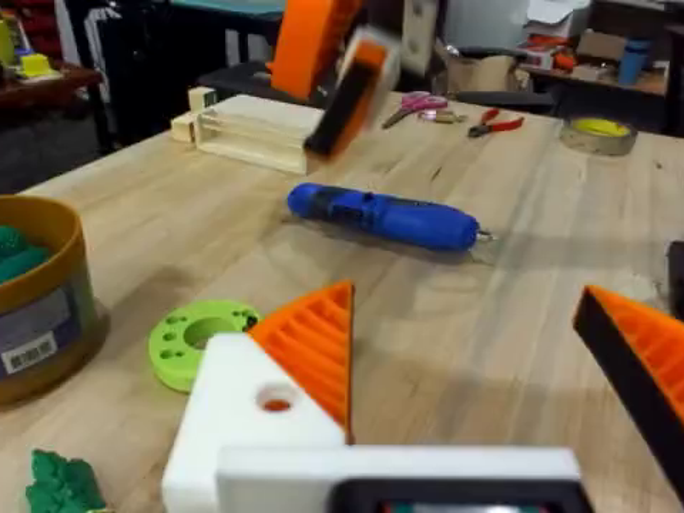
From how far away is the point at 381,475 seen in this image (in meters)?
0.097

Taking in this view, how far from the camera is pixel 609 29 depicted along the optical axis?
2.137m

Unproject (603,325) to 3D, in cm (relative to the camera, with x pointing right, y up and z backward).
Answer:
(9.0, -2.4, -17.9)

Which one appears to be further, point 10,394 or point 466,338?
point 466,338

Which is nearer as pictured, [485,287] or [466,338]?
[466,338]

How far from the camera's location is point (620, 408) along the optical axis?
364mm

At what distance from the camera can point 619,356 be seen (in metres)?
0.174

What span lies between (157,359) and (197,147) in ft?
1.508

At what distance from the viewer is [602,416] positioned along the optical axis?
35.9cm

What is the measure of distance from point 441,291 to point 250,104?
44.1 centimetres

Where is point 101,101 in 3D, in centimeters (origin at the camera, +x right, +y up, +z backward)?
(-92.6, 59.6, -200.6)

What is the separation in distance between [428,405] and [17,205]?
34.6 cm

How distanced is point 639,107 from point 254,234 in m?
2.015

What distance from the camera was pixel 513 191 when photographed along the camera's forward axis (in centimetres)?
65.6

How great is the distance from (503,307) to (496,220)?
16.3cm

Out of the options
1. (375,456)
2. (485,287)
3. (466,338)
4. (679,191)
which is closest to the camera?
(375,456)

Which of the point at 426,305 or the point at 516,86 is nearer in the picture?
the point at 426,305

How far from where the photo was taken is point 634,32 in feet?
6.872

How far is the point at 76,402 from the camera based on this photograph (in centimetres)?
35.7

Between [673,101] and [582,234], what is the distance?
3.843ft

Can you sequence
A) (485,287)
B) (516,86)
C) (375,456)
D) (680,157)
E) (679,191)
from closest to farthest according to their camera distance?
1. (375,456)
2. (485,287)
3. (679,191)
4. (680,157)
5. (516,86)

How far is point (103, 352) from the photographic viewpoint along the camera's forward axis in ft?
1.304

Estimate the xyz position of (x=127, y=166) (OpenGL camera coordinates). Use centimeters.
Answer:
(-28.7, 12.1, -69.5)
